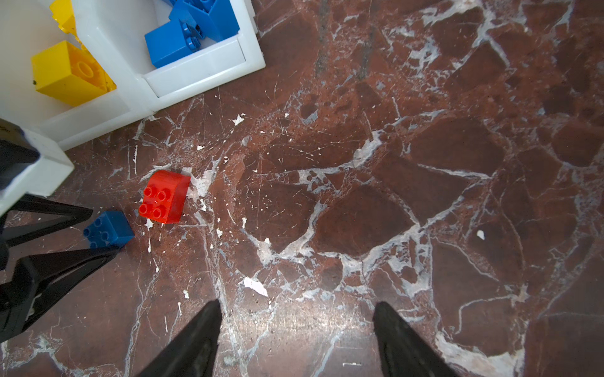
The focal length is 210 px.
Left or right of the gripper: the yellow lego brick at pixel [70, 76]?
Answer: Left
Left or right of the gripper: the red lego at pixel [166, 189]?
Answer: Left
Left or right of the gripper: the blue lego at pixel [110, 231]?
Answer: Left
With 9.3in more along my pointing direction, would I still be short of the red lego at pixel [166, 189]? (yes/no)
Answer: No
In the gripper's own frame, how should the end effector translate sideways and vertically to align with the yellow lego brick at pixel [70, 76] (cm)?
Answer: Left 19.1cm and up 8.7cm
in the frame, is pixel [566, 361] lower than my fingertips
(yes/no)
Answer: Yes
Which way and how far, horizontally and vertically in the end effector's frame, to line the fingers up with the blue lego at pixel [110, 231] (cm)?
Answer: Left 18.5cm and down 4.5cm
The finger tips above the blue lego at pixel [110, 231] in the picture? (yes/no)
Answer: No
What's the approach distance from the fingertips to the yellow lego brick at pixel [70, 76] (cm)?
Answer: 14.5cm
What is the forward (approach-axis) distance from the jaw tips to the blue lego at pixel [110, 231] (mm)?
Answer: 115mm
